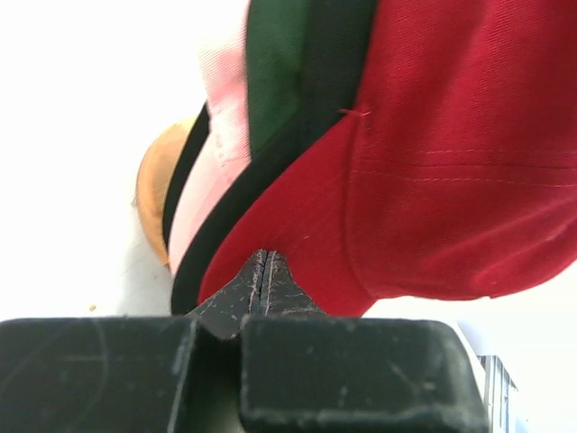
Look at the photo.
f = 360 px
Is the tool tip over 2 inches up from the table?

yep

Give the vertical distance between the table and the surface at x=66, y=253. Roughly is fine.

0 inches

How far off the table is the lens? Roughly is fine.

9 inches

